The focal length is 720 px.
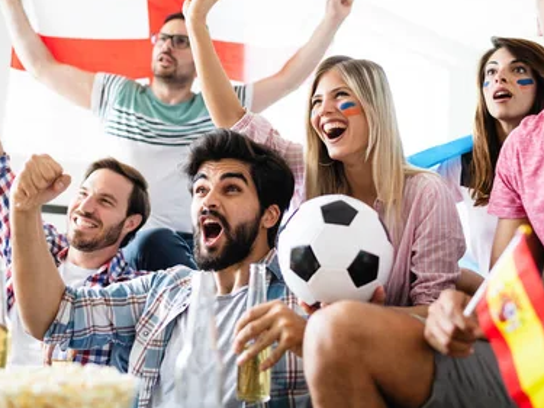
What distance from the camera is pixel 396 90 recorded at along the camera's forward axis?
24.9 ft

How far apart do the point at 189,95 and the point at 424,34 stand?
4.81 m

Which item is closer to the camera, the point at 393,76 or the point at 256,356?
the point at 256,356

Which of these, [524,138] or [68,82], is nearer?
[524,138]

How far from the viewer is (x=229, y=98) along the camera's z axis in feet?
7.22

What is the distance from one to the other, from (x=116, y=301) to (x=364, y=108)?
2.63 feet

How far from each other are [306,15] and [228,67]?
0.42 metres

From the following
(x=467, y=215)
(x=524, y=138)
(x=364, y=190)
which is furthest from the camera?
(x=467, y=215)

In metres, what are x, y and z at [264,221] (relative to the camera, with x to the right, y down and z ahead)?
(-0.02, 0.04, 1.86)

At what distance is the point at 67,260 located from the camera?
225 cm

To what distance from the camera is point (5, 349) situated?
1199mm

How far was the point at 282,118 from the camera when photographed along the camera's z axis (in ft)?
17.1

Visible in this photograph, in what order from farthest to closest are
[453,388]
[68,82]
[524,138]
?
[68,82] > [524,138] > [453,388]

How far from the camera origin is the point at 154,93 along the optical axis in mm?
2809

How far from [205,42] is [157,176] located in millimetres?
666

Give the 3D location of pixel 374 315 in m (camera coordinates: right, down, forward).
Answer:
(0.18, 0.19, 1.24)

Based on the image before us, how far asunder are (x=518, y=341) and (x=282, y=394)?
672 millimetres

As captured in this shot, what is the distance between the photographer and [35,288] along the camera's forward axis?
159cm

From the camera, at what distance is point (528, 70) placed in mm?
2325

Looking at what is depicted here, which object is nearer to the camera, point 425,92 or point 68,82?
point 68,82

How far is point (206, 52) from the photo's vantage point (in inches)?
86.2

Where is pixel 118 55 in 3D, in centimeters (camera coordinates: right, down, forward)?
(-69, -67, 324)

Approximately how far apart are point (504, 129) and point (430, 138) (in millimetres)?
5610
